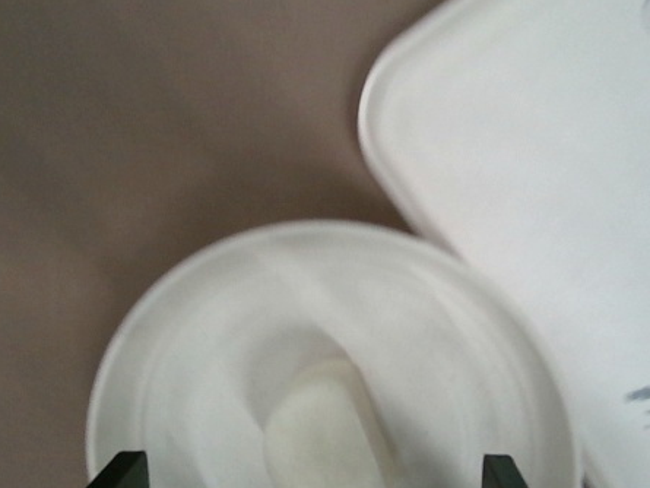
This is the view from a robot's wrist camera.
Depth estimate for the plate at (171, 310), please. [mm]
around 225 mm

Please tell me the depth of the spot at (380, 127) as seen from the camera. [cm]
around 22.2 cm

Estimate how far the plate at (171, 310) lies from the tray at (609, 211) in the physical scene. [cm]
around 18.0 cm

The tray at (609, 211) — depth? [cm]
around 22.4 cm

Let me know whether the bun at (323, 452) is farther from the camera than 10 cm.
yes

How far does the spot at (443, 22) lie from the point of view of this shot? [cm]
around 21.3 cm

